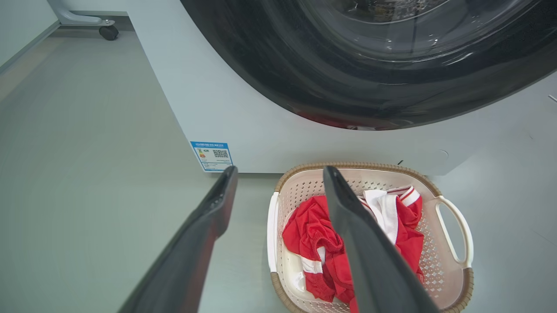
Query: Need the farther of pixel 303,181 and pixel 137,167 from the camera.
Result: Pixel 137,167.
Query: How much further away from here is pixel 250,295 than pixel 162,45?
Result: 5.7 in.
Query: how far behind pixel 166,66, depth-wise, is pixel 280,218?
Result: 4.2 in.
Query: Tell me if pixel 78,193 is beyond 40 in from the camera. Yes or no?
Result: No.
